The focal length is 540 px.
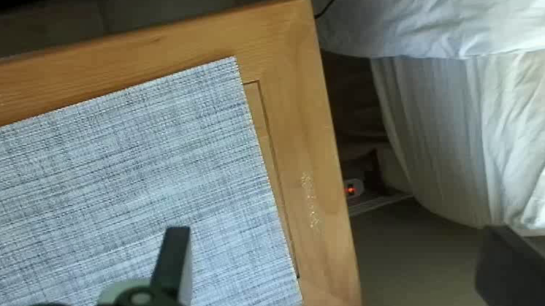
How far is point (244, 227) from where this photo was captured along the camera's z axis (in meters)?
0.65

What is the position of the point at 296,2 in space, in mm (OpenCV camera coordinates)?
(27, -173, 631)

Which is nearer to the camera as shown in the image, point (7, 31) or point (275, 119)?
point (275, 119)

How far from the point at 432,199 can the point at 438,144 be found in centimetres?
11.6

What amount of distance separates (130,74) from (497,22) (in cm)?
44.9

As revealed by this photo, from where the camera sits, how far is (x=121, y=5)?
3.445 ft

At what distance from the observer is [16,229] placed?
568 mm

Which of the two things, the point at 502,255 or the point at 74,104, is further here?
the point at 74,104

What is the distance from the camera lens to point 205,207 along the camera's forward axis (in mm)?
631

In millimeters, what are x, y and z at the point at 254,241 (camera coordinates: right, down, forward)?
(-23, 110, 658)

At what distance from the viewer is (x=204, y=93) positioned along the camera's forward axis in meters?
0.61

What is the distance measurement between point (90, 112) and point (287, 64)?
0.23 m

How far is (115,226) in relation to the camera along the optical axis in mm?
601

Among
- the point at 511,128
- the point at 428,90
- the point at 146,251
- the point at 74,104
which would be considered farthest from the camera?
the point at 428,90

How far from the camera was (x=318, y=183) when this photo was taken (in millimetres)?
675

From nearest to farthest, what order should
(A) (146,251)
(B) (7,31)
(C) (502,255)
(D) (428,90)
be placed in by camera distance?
1. (C) (502,255)
2. (A) (146,251)
3. (D) (428,90)
4. (B) (7,31)

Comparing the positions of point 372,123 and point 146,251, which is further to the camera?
point 372,123

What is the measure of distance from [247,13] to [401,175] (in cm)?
53.5

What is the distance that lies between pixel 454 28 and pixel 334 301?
0.38 metres

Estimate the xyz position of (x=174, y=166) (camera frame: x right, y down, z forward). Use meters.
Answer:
(-0.114, 0.016, 0.611)

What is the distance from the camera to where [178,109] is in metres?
0.60

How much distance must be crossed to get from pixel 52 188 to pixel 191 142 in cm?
16.2

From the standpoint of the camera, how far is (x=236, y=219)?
0.65 meters
